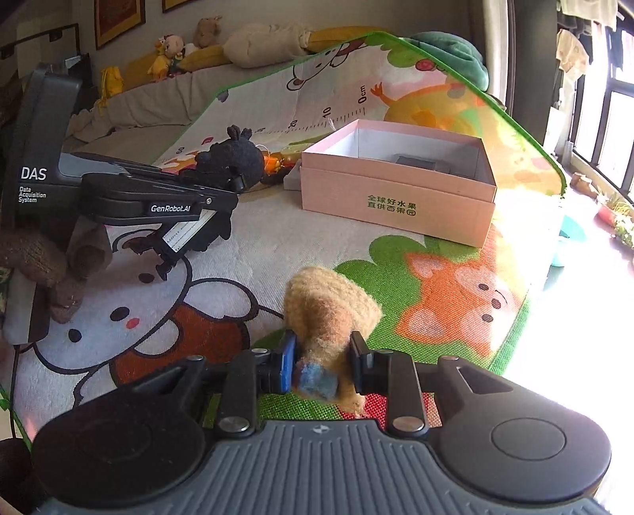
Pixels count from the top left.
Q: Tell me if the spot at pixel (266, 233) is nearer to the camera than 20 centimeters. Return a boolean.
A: false
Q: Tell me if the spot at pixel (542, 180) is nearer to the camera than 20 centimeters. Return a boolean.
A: false
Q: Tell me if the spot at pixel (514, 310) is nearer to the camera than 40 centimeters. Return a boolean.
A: true
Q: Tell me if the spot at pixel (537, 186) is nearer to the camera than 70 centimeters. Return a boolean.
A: true
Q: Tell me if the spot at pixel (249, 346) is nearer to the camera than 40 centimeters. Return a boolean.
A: true
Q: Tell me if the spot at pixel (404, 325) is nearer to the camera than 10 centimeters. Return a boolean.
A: false
